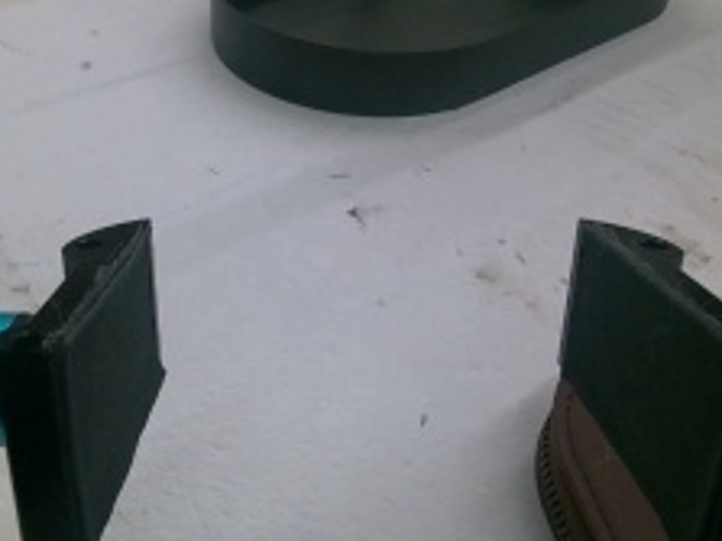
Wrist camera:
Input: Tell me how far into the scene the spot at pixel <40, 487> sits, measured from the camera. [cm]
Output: 7.3 centimetres
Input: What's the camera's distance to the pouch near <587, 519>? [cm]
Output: 16.8 centimetres
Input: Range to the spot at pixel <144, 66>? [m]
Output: 0.317 metres
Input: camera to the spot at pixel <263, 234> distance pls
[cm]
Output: 24.2 centimetres
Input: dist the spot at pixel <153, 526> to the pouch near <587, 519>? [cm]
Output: 10.1 centimetres
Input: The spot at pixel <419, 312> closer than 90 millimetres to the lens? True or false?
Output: false
